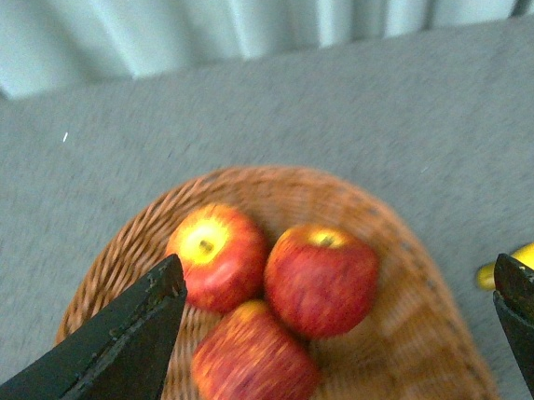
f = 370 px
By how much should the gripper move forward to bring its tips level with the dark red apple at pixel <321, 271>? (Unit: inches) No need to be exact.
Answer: 3 in forward.
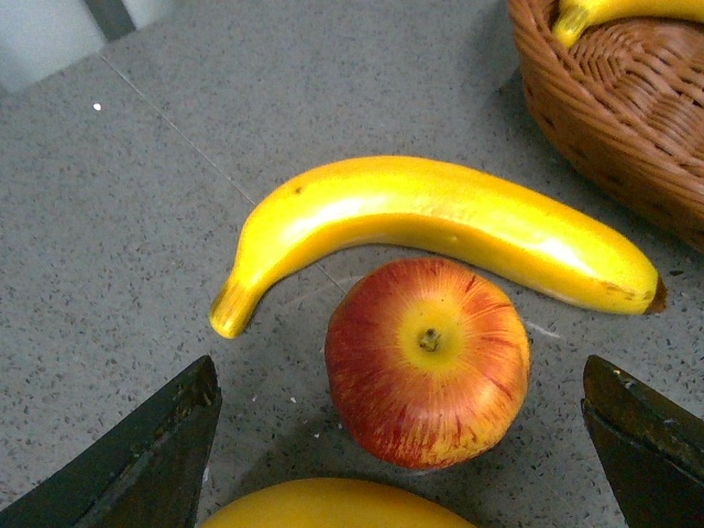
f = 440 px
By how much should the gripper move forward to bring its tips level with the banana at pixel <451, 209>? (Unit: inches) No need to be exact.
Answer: 4 in forward.
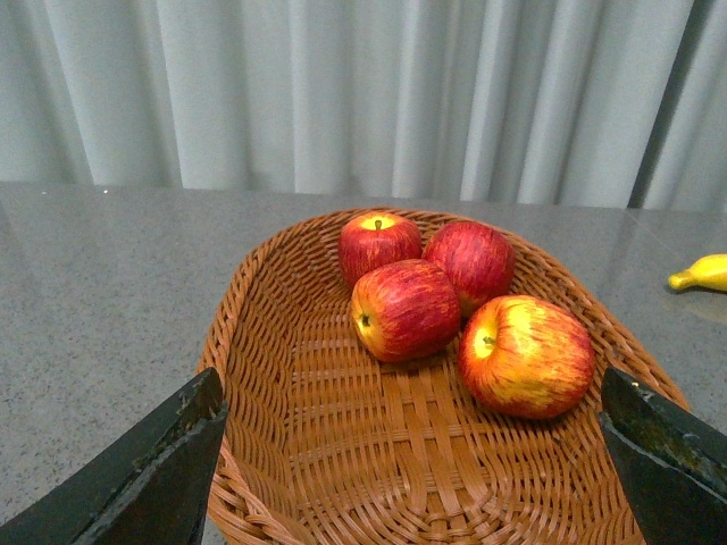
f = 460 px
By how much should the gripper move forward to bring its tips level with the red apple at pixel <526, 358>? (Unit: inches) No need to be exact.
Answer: 4 in forward.
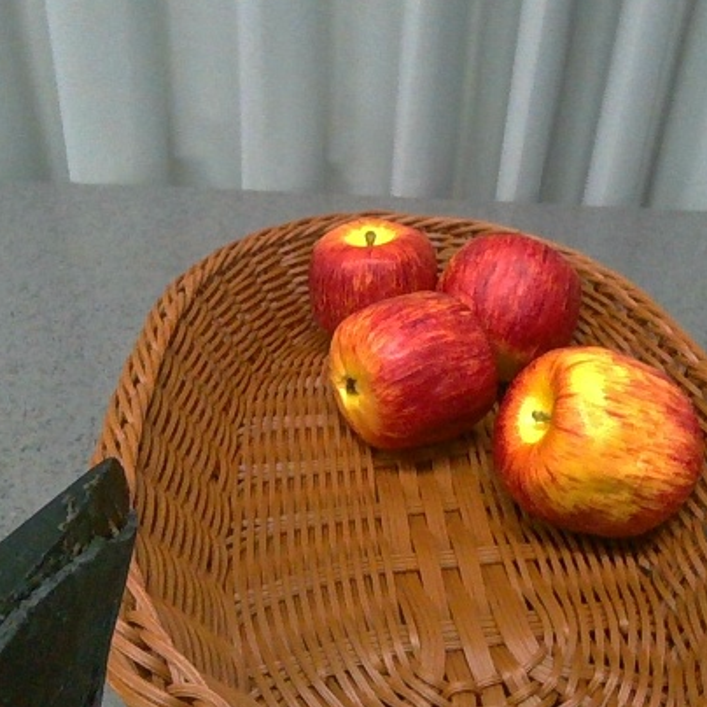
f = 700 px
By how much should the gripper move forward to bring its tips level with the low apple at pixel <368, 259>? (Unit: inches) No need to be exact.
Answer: 9 in forward.
